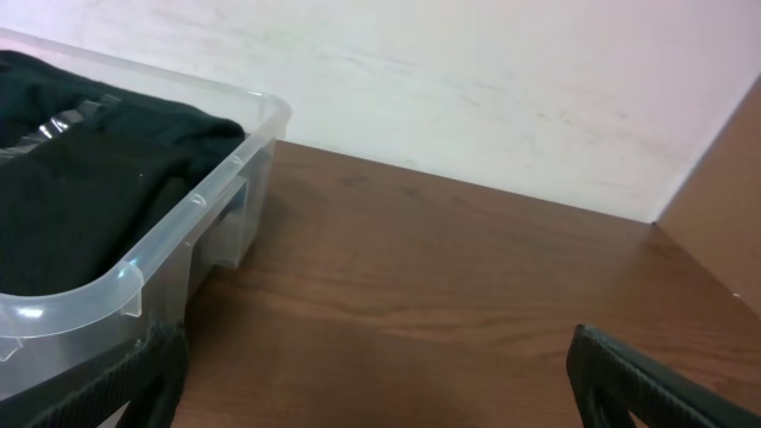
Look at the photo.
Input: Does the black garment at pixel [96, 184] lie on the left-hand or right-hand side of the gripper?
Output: left
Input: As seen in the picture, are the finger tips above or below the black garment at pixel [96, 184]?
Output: below
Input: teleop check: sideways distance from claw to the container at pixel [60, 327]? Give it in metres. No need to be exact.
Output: 0.11 metres left
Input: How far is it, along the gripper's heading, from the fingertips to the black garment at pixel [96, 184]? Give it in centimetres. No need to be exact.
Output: 10 centimetres
